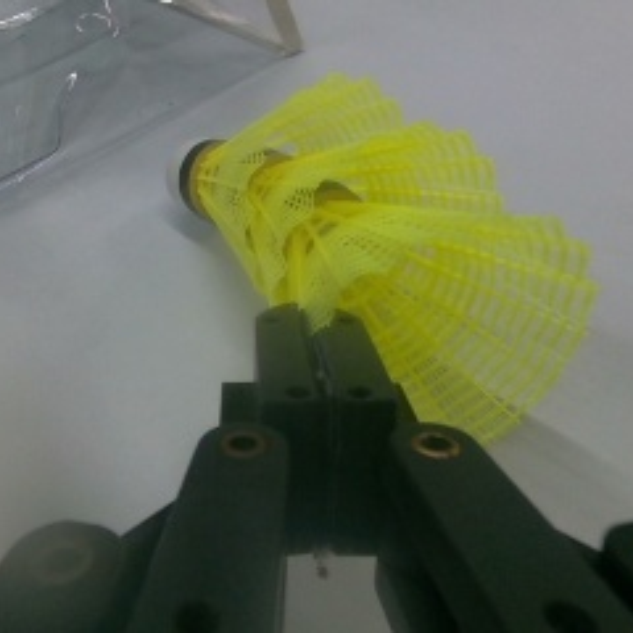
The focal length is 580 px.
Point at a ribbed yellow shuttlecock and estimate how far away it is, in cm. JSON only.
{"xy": [349, 199], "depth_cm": 13.9}
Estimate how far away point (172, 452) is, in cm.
14.4
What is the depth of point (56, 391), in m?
0.163
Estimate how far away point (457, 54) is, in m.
0.259
